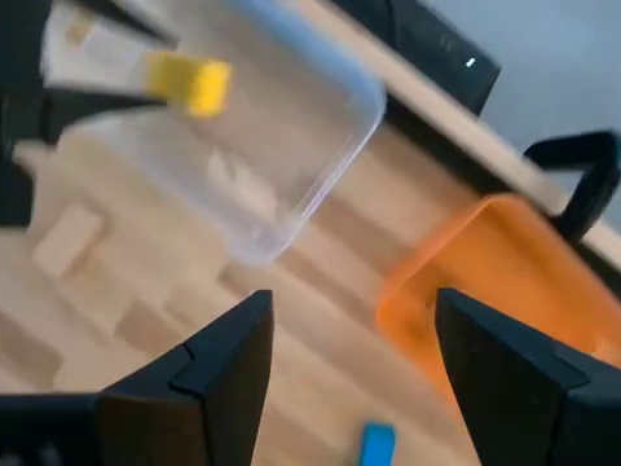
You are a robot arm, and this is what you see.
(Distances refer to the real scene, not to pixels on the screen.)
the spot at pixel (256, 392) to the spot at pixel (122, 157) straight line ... 30.9 cm
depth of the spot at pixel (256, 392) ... 8.7 cm
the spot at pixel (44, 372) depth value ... 36.6 cm
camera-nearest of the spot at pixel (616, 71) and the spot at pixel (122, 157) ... The spot at pixel (122, 157)
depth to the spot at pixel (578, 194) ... 30.7 cm
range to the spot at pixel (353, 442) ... 36.1 cm
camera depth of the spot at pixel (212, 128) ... 33.9 cm
